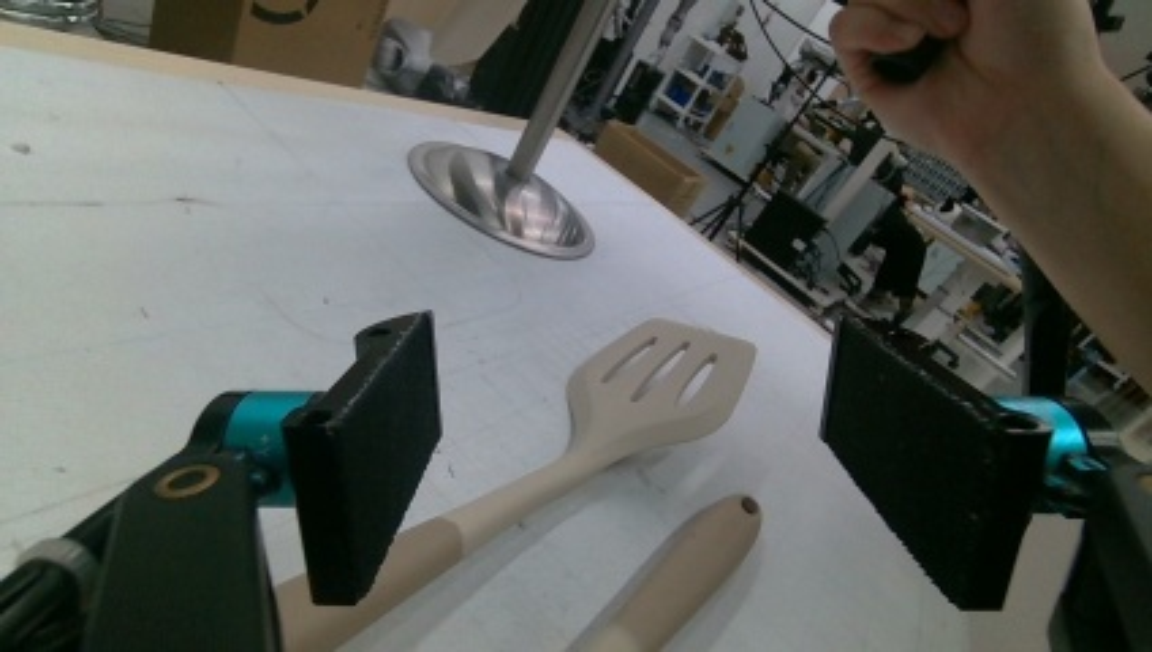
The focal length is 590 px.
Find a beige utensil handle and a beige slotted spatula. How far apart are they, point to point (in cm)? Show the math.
Beige utensil handle: at (713, 539), depth ≈ 22.7 cm
Beige slotted spatula: at (658, 387), depth ≈ 27.7 cm
Difference across the image ≈ 5.6 cm
Depth difference = 27.7 - 22.7 = 5.0 cm
Straight-line distance = sqrt(difference across the image^2 + depth difference^2) = sqrt(5.6^2 + 5.0^2) = 7.5 cm
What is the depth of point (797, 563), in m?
0.27
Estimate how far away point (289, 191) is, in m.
0.30
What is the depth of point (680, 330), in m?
0.32
